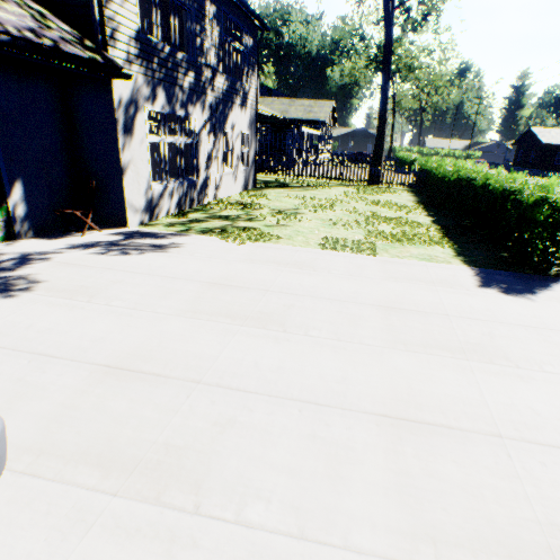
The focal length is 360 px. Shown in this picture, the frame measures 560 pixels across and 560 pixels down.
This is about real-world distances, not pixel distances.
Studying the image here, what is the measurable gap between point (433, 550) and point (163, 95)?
11046 mm

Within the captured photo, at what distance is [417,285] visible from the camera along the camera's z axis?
641 centimetres

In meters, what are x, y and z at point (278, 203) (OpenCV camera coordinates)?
(0.01, -3.00, 14.34)

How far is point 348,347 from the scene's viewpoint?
431 cm

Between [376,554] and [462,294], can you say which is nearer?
[376,554]

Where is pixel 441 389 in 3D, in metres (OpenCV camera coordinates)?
(1.68, 1.14, 3.60)

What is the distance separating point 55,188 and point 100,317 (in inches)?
210

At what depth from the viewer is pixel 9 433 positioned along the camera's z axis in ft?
9.66

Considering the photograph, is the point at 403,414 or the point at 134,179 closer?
the point at 403,414

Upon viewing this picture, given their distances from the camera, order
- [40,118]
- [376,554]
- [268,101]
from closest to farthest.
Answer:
[376,554]
[40,118]
[268,101]

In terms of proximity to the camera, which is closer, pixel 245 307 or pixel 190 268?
pixel 245 307

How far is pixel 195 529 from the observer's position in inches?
88.1

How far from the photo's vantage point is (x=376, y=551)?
2.11 metres

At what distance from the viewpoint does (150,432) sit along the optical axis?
117 inches

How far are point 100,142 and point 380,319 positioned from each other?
757 centimetres

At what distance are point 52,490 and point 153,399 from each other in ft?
3.27

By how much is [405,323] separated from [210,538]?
3661mm

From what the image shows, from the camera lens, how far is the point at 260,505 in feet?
7.83

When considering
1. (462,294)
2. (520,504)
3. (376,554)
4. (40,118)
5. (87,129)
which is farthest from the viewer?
(87,129)

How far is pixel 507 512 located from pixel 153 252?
272 inches

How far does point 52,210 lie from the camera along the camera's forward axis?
8584mm

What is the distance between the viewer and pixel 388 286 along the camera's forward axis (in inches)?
248

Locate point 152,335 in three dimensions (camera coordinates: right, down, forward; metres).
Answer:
(-1.51, 0.67, 4.43)
